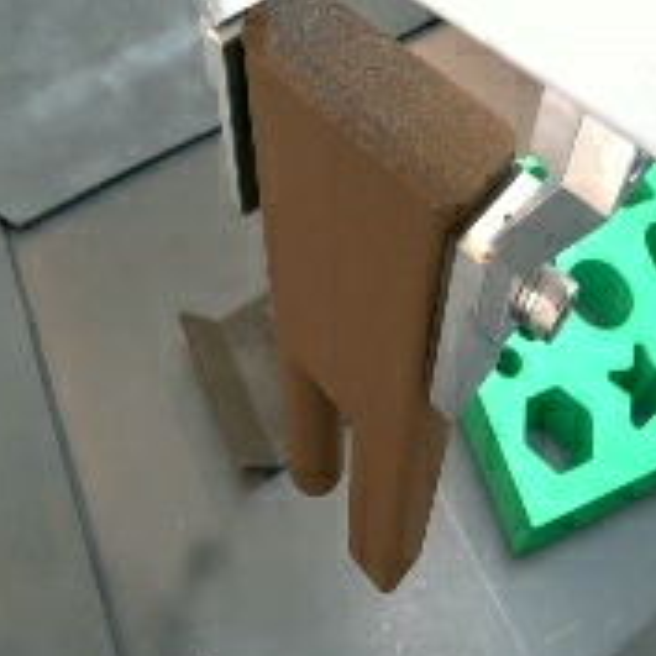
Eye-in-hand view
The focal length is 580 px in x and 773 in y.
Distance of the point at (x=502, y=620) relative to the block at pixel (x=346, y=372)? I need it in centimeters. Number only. 30.7
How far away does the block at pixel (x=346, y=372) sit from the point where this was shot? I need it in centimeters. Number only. 16.0
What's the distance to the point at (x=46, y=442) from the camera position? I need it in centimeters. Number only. 45.0
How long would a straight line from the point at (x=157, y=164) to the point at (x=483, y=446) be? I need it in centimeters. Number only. 38.5
